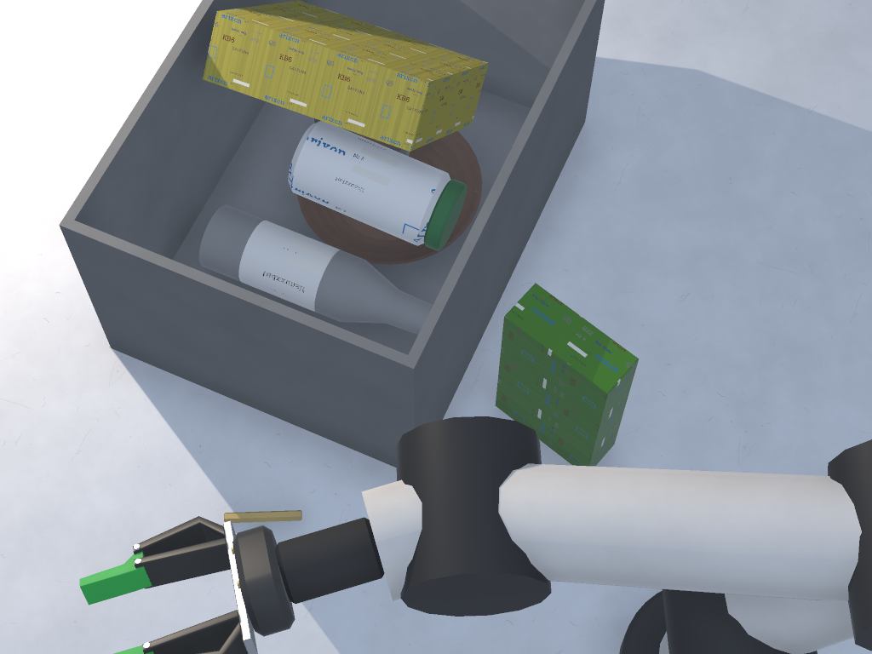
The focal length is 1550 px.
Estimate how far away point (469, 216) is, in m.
1.425
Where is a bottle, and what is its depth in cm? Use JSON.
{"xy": [306, 272], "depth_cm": 136.0}
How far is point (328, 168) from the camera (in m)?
1.338
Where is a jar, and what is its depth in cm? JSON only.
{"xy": [376, 185], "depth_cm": 133.3}
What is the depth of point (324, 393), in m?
1.265
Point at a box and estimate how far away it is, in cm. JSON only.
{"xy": [345, 71], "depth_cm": 124.8}
